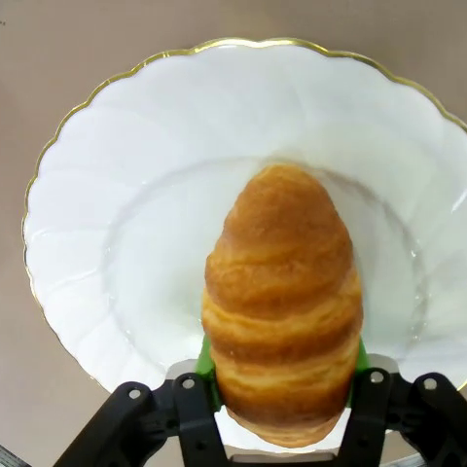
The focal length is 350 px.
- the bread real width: 5 cm
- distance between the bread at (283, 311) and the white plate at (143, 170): 7 cm
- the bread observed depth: 10 cm
